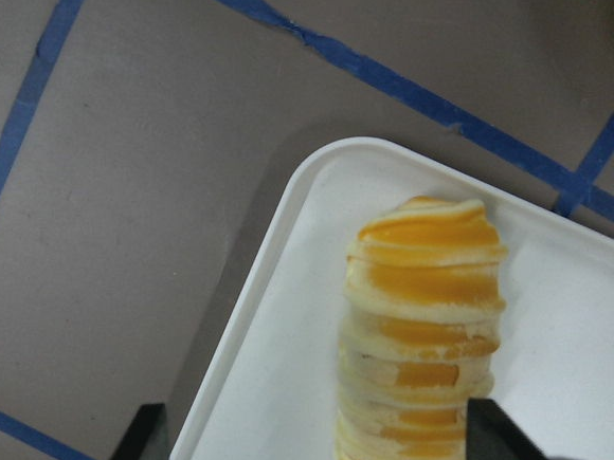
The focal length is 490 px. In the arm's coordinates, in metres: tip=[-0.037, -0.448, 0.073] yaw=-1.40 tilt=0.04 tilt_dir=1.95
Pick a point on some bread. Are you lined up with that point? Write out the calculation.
Bread: pixel (423, 329)
Spot straight below the gripper: (308, 336)
Offset right in the image ≈ 0.043 m
Offset up in the image ≈ 0.017 m
Image right, in the arm's axes = (cos(yaw), sin(yaw)) = (cos(-1.40), sin(-1.40)) = (0.170, -0.985)
Image up, in the arm's axes = (-sin(yaw), cos(yaw)) = (0.985, 0.170)
Move = offset right × image right + offset up × image up = 0.043 × (0.170, -0.985) + 0.017 × (0.985, 0.170) = (0.024, -0.039) m
Target = tip + move = (-0.037, -0.448) + (0.024, -0.039) = (-0.013, -0.487) m
Distance to move = √(0.024² + (-0.039)²) = 0.046 m
Lined up (within 0.02 m)? 0.046 ≥ 0.02, so no
